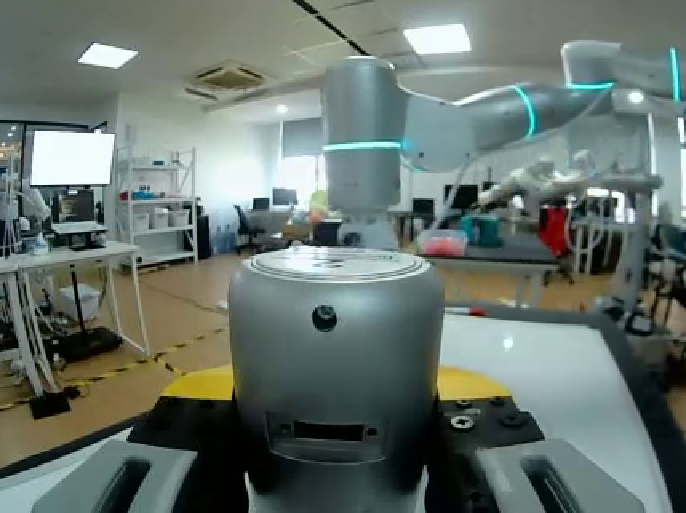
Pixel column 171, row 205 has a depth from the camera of 459 cm.
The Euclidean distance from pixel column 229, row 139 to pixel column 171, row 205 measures 155 cm.
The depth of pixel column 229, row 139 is 528 cm.
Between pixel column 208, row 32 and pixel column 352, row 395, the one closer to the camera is pixel column 352, row 395.
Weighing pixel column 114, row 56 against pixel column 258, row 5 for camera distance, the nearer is pixel column 258, row 5.
